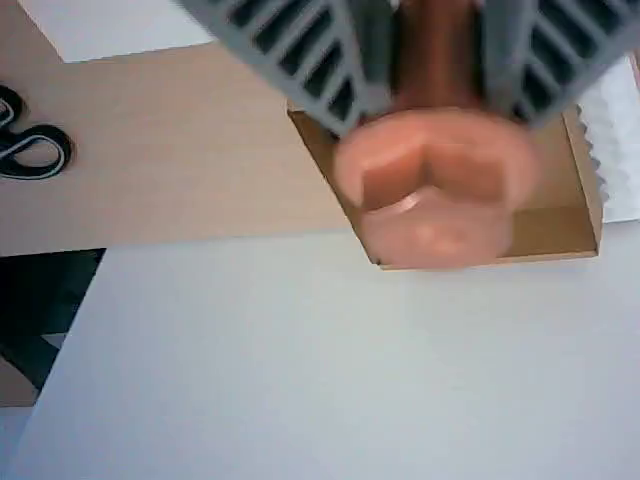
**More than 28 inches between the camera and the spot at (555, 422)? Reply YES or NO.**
NO.

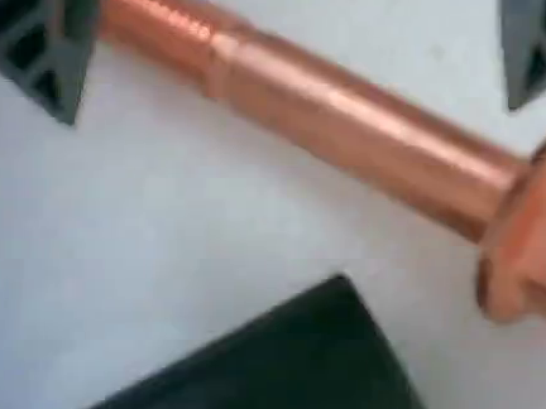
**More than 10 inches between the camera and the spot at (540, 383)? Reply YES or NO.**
NO.

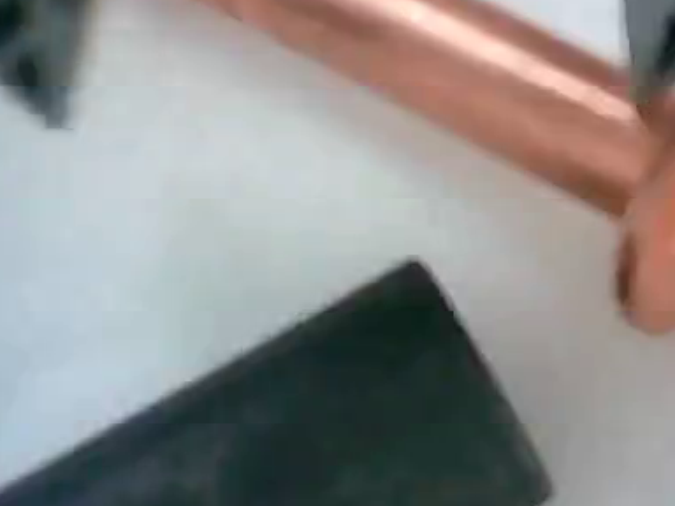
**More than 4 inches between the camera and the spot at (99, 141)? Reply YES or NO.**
YES.

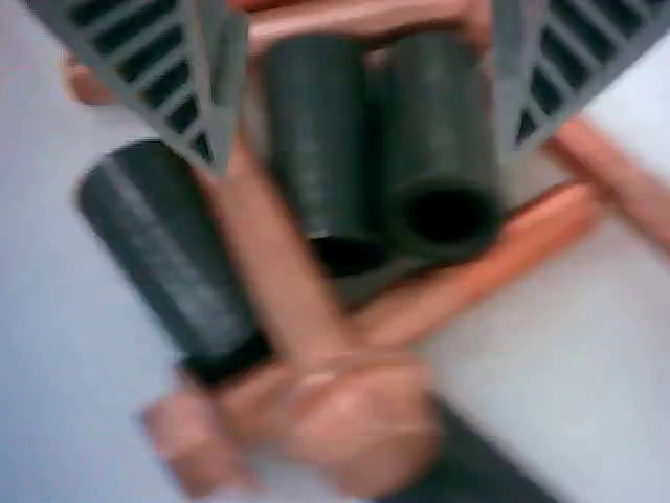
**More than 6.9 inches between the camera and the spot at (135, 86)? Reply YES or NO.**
NO.

